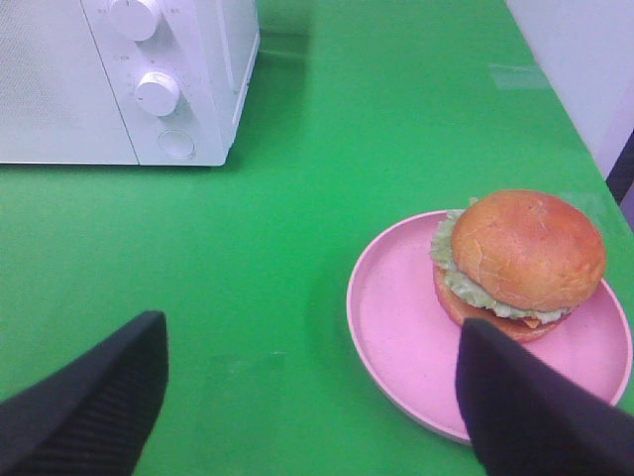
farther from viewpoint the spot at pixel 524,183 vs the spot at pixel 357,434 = The spot at pixel 524,183
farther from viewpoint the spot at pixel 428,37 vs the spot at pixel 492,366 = The spot at pixel 428,37
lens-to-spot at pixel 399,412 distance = 34.4 cm
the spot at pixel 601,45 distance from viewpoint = 53.9 cm
